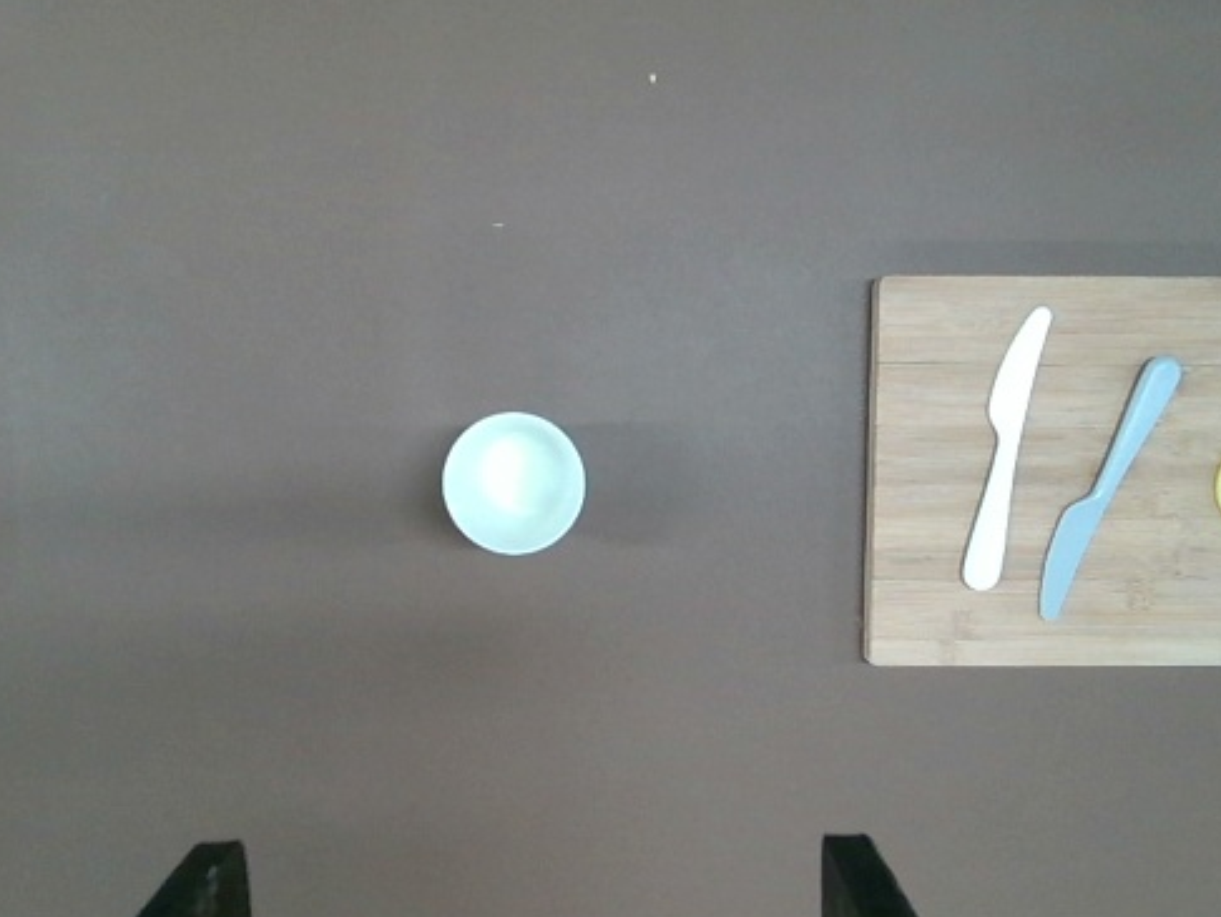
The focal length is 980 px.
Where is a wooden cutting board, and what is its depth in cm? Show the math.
Position in the image: (1134, 473)
Edges: (1126, 277), (1126, 667)
Size in pixels = 667 − 277 = 390 px
True size ≈ 23.9 cm
Depth = focal length × true size / size in pixels = 980 × 23.9 / 390 = 60.1 cm
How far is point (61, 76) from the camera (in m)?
0.58
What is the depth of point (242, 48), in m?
0.58
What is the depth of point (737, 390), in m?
0.60
